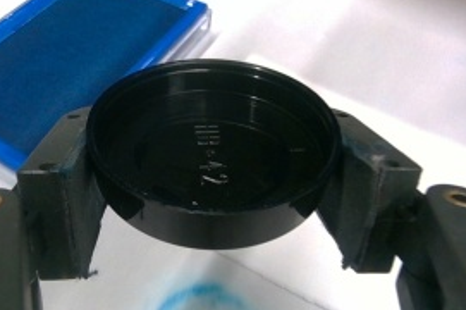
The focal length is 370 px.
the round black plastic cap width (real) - 58 mm.
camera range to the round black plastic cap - 109 mm.
